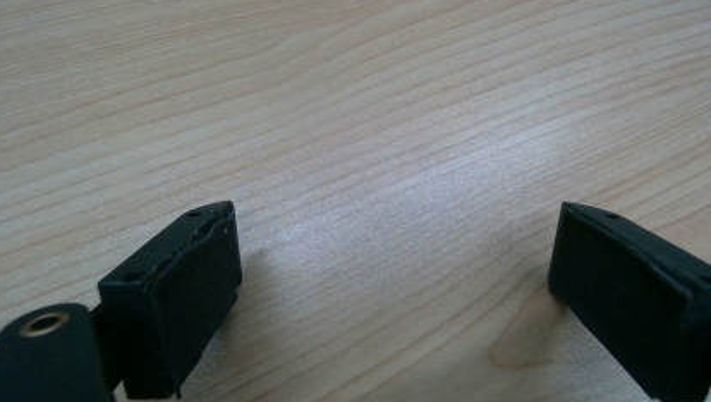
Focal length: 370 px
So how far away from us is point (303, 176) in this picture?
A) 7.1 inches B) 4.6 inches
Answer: B)
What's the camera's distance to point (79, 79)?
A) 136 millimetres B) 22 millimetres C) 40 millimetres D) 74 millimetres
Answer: A)
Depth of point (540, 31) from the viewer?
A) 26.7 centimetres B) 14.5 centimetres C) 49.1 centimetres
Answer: B)
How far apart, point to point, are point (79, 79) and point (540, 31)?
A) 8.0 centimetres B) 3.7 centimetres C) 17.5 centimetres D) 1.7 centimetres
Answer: C)
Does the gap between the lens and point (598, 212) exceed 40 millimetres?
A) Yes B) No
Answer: A)
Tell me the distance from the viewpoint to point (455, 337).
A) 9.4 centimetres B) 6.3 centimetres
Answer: A)
